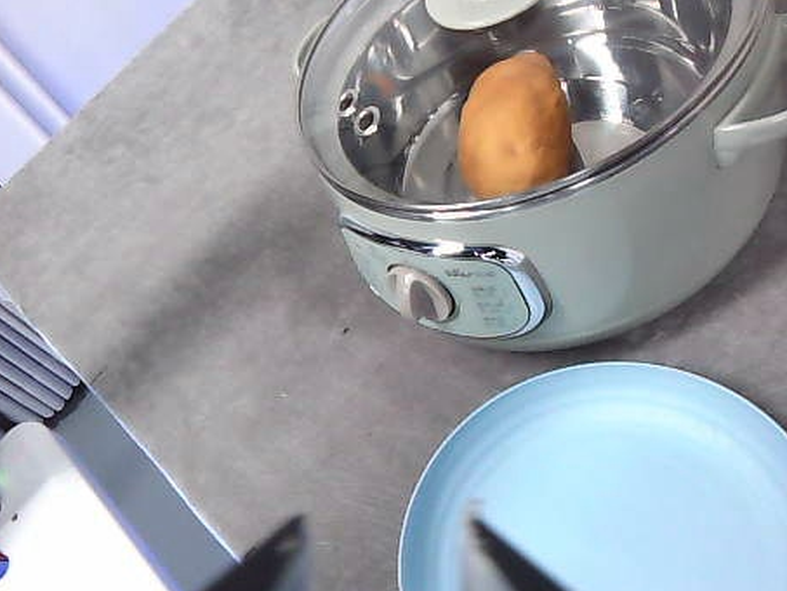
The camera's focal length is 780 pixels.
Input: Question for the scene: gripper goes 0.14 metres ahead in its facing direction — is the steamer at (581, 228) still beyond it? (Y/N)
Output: Y
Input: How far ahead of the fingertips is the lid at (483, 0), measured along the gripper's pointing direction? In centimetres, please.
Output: about 30.0 centimetres
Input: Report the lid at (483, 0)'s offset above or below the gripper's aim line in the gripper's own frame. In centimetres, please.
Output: up 10.7 centimetres
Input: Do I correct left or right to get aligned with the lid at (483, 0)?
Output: right
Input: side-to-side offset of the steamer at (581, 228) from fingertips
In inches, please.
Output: right 3.5 inches
